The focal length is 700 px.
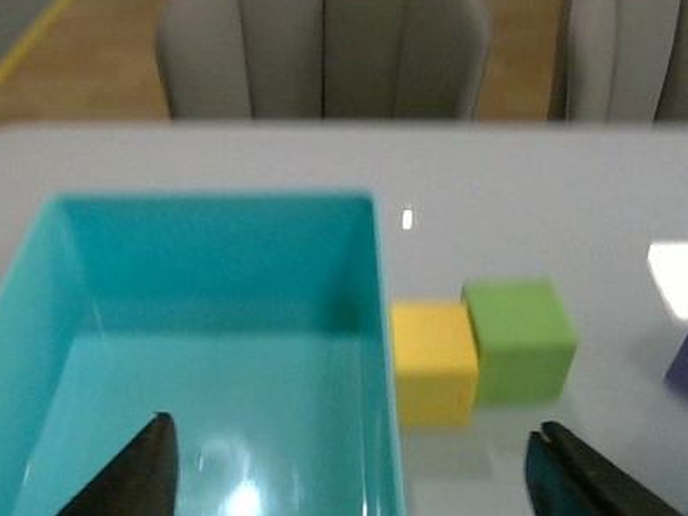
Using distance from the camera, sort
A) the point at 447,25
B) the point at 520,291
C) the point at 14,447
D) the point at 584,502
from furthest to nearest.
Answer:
1. the point at 447,25
2. the point at 520,291
3. the point at 14,447
4. the point at 584,502

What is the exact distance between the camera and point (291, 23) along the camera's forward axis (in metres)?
0.949

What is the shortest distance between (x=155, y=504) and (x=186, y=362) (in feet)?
1.397

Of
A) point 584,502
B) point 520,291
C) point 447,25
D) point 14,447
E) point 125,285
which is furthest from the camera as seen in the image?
point 447,25

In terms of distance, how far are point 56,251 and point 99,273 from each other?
0.049 meters

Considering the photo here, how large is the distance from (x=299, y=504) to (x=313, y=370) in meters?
0.109

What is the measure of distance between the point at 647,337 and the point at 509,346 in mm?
160

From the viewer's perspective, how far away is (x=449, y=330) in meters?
0.444

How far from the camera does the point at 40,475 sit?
1.367ft

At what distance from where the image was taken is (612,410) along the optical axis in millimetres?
478

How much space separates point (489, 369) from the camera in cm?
44.4

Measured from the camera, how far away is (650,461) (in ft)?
1.465

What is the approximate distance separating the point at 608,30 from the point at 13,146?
2.554 ft

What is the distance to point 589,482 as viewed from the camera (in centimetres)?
8.5

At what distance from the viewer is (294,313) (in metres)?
0.539

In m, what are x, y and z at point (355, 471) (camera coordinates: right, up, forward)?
(0.007, -0.133, 0.426)

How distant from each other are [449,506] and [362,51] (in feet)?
2.257

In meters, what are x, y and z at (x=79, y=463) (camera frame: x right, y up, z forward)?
(-0.170, -0.131, 0.425)

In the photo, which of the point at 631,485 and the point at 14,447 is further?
the point at 14,447

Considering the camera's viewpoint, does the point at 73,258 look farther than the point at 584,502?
Yes

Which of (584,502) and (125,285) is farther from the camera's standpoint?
(125,285)

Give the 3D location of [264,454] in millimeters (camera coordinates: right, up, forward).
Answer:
(-51, -126, 437)

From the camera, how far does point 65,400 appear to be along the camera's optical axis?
46.4 cm
